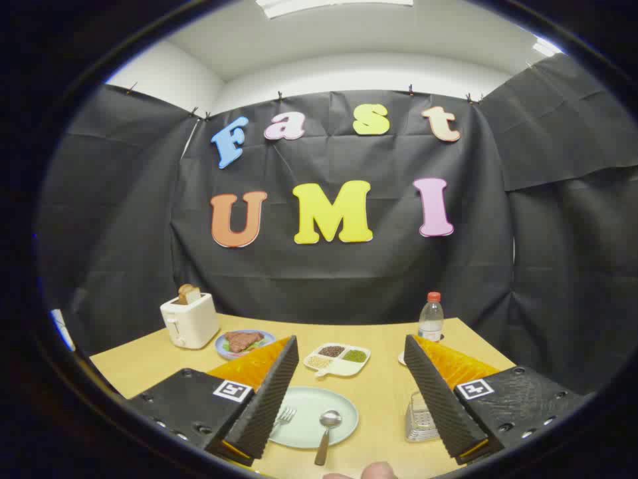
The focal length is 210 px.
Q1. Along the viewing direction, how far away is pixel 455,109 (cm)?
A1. From the viewpoint of this photo, pixel 455,109 is 88.8 cm away.

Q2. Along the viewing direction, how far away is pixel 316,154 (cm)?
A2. From the viewpoint of this photo, pixel 316,154 is 98.6 cm away.

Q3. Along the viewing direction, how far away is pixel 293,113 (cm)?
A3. From the viewpoint of this photo, pixel 293,113 is 102.3 cm away.

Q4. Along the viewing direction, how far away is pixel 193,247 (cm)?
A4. From the viewpoint of this photo, pixel 193,247 is 100.6 cm away.

